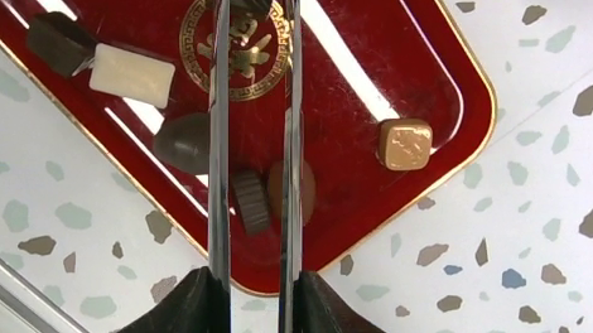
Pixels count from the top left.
If the cream block at (x=133, y=76) were picked up and set down at the light brown cube at (x=405, y=143), it would have traveled across the image to the right.
For the cream block at (x=133, y=76) versus the light brown cube at (x=405, y=143) in the camera frame, the vertical direction is up.
